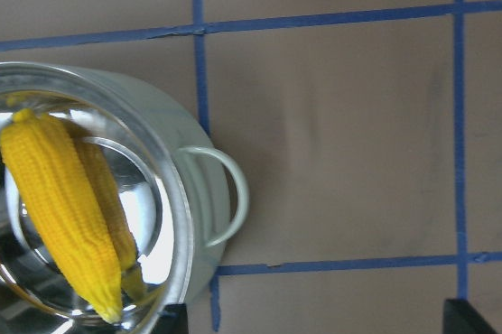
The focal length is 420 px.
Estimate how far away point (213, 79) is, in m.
0.40
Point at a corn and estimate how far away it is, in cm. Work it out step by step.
Pixel: (40, 154)
Opposite edges: (19, 111), (119, 320)
Size in pixels = sqrt((119 - 19)^2 + (320 - 111)^2) = 232 px
Physical size ≈ 18.7 cm
Distance = focal length * physical size / size in pixels = 420 * 18.7 / 232 = 33.9 cm
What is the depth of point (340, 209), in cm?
40.4
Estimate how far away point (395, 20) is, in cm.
38.4
